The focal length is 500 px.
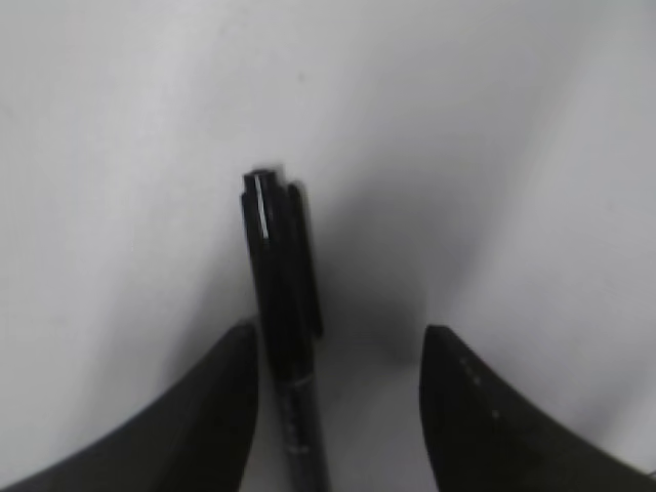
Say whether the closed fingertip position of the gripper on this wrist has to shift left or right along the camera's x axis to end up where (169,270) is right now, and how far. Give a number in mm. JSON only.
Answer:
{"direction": "left", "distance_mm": 40}

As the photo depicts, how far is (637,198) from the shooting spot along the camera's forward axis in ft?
0.405

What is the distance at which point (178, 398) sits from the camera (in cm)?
8.5

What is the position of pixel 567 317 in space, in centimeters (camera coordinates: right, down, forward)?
(6.1, 2.3, 13.0)

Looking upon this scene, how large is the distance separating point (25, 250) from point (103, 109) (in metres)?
0.038

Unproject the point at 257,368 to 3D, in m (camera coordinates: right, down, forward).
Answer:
(-0.016, 0.033, 0.117)

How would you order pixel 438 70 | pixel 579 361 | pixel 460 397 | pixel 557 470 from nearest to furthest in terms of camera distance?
1. pixel 557 470
2. pixel 460 397
3. pixel 438 70
4. pixel 579 361

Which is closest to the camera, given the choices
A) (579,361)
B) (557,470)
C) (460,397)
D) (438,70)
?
(557,470)

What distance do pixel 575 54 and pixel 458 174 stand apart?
1.43 inches

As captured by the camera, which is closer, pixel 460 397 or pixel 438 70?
pixel 460 397

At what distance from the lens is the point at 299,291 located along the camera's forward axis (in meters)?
0.118

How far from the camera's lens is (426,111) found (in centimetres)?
11.5

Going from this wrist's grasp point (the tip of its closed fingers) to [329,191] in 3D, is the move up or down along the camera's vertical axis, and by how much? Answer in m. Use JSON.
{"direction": "up", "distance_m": 0.044}

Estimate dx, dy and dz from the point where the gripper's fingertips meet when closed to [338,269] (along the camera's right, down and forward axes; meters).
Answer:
(0.000, -0.025, 0.003)

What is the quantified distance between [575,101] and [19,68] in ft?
0.401

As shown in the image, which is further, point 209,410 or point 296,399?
point 296,399

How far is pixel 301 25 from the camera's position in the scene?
0.109 metres

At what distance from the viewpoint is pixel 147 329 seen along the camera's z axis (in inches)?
4.88

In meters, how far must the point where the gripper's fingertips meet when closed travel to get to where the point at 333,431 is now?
0.023

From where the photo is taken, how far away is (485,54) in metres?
0.113

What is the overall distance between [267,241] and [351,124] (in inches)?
1.28

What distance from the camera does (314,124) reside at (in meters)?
0.114

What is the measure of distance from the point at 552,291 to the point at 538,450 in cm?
6.6

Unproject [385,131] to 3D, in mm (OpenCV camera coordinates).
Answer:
(13, -22, 115)

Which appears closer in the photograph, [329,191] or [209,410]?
[209,410]

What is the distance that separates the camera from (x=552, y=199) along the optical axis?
122 mm

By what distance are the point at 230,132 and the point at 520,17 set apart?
0.225 feet
